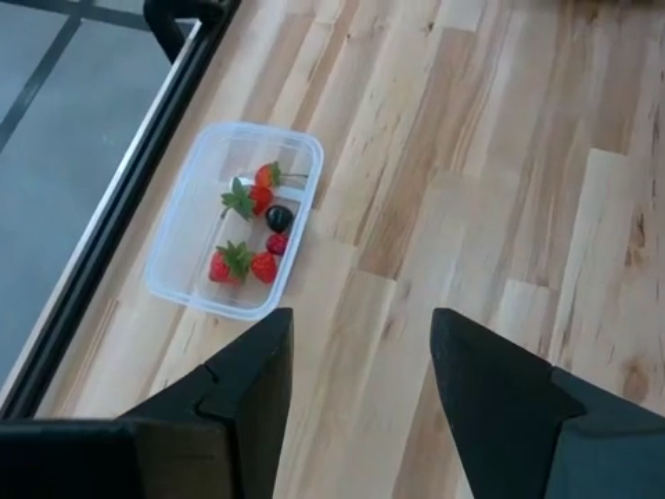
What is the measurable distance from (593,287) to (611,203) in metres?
0.08

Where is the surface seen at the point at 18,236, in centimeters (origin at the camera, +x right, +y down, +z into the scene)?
(-108.1, -4.5, 152.7)

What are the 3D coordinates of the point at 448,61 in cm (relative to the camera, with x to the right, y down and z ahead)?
(12.5, -20.2, 48.3)

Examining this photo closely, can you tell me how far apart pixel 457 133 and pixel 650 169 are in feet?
0.58

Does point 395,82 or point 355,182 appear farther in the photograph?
point 395,82

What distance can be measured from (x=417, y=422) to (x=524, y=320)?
0.399 feet

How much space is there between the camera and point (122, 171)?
0.47 meters

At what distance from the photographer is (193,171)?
0.47 metres

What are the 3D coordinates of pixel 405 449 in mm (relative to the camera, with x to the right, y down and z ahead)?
(56, 155, 345)

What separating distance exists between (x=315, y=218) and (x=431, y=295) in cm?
13.1

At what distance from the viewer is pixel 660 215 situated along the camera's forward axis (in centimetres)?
39.1

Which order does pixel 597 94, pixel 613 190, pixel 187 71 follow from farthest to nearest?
1. pixel 187 71
2. pixel 597 94
3. pixel 613 190

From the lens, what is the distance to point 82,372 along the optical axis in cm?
40.1

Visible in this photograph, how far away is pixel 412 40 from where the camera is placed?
19.69 inches

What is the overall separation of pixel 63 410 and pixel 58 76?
1.84 metres

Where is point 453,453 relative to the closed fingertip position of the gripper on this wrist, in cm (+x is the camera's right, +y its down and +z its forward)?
(8.3, 13.6, 23.0)

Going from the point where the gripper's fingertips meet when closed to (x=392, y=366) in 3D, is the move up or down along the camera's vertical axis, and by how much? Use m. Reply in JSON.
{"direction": "down", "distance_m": 0.077}

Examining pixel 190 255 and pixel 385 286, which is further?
pixel 190 255

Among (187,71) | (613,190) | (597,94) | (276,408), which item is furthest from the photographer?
(187,71)

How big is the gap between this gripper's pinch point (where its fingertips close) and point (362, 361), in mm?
276

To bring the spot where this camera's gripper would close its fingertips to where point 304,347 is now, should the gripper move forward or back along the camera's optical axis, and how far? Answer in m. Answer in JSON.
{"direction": "forward", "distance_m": 0.276}

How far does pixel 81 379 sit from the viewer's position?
0.40 metres

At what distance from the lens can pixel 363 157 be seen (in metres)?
0.45

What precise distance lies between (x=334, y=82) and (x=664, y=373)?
40.6cm

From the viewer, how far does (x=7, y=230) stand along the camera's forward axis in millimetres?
1542

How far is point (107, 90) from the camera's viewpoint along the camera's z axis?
1.73 meters

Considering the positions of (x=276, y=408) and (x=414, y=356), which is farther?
(x=414, y=356)
